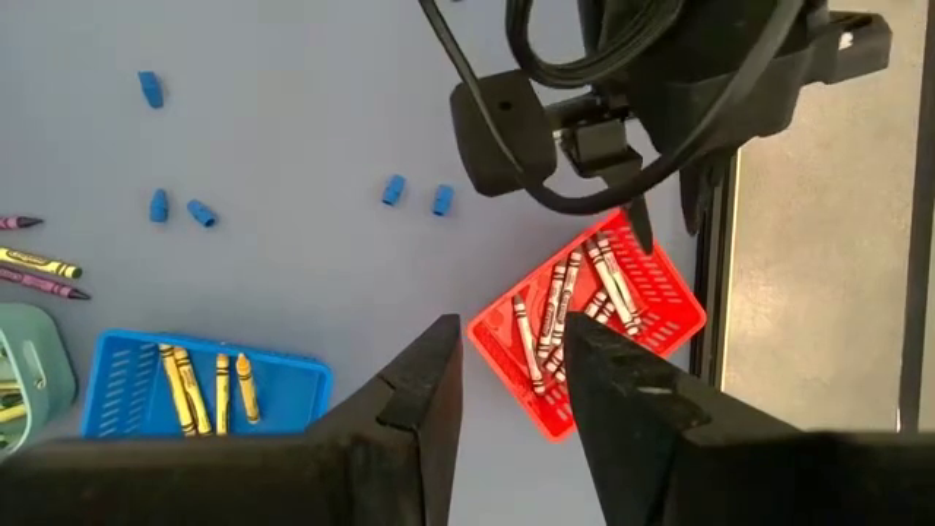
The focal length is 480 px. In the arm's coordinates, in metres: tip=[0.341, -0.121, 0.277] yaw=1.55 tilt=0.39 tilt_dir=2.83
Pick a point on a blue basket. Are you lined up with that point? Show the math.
Blue basket: pixel (127, 406)
Spot straight below the gripper: (439, 285)
Gap right in the image ≈ -0.226 m
Gap up in the image ≈ -0.087 m
Image right, in the arm's axes = (cos(yaw), sin(yaw)) = (cos(1.55), sin(1.55)) = (0.021, 1.000)
Image up, in the arm's axes = (-sin(yaw), cos(yaw)) = (-1.000, 0.021)
Move = gap right · image right + gap up · image up = -0.226 · (0.021, 1.000) + (-0.087) · (-1.000, 0.021) = (0.082, -0.228) m
New position = tip + move = (0.341, -0.121) + (0.082, -0.228) = (0.423, -0.349) m
Distance to move = √(0.082² + (-0.228)²) = 0.242 m
Lined up (within 0.02 m)? 0.242 ≥ 0.02, so no
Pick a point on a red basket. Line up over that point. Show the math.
Red basket: pixel (669, 309)
Spot straight below the gripper: (439, 285)
Gap right in the image ≈ 0.184 m
Gap up in the image ≈ -0.018 m
Image right, in the arm's axes = (cos(yaw), sin(yaw)) = (cos(1.55), sin(1.55)) = (0.021, 1.000)
Image up, in the arm's axes = (-sin(yaw), cos(yaw)) = (-1.000, 0.021)
Move = gap right · image right + gap up · image up = 0.184 · (0.021, 1.000) + (-0.018) · (-1.000, 0.021) = (0.022, 0.184) m
New position = tip + move = (0.341, -0.121) + (0.022, 0.184) = (0.363, 0.063) m
Distance to move = √(0.022² + 0.184²) = 0.185 m
Lined up to begin with (within 0.02 m)? 0.185 ≥ 0.02, so no
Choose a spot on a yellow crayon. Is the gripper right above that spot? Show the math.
Yellow crayon: pixel (27, 260)
Spot straight below the gripper: (439, 285)
Gap right in the image ≈ -0.301 m
Gap up in the image ≈ 0.019 m
Image right, in the arm's axes = (cos(yaw), sin(yaw)) = (cos(1.55), sin(1.55)) = (0.021, 1.000)
Image up, in the arm's axes = (-sin(yaw), cos(yaw)) = (-1.000, 0.021)
Move = gap right · image right + gap up · image up = -0.301 · (0.021, 1.000) + 0.019 · (-1.000, 0.021) = (-0.025, -0.301) m
New position = tip + move = (0.341, -0.121) + (-0.025, -0.301) = (0.316, -0.422) m
Distance to move = √((-0.025)² + (-0.301)²) = 0.302 m
Lined up (within 0.02 m)? 0.302 ≥ 0.02, so no
